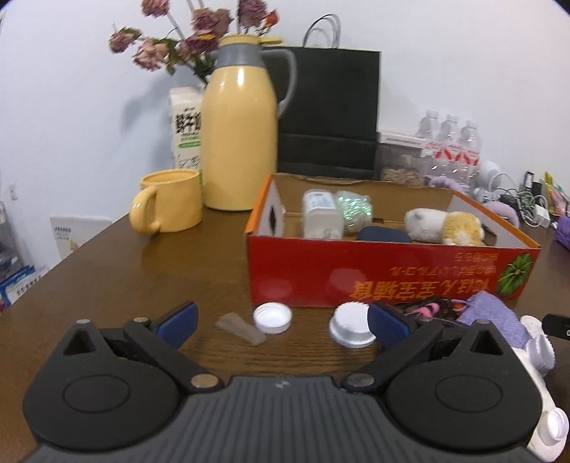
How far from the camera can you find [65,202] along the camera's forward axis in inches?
31.44

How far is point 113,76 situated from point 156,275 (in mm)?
749

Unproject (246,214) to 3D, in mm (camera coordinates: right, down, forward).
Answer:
(-61, -39, 438)

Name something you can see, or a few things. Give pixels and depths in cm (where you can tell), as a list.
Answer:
- plush toy (445, 223): 31.1 cm
- white container (319, 214): 28.0 cm
- shiny ball (353, 210): 34.4 cm
- yellow jug (242, 135): 40.3 cm
- dark blue case (383, 235)
- milk carton (187, 128): 48.6 cm

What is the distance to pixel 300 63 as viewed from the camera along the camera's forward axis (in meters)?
0.472

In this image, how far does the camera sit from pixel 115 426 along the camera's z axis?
0.037 m

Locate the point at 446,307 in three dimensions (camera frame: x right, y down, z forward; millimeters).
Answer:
(147, 63, 202)

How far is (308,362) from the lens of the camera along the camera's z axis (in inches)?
6.98

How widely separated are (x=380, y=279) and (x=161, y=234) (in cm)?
30.2

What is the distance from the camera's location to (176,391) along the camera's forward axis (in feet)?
0.174

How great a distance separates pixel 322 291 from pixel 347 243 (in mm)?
49

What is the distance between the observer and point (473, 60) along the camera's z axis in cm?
46.3

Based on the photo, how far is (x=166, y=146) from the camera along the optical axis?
0.676 meters

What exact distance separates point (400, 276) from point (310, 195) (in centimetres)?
15.4

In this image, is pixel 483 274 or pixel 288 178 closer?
pixel 483 274

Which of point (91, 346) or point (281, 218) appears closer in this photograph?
point (91, 346)

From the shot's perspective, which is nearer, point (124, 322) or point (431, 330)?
point (431, 330)

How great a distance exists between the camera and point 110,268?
0.273 m
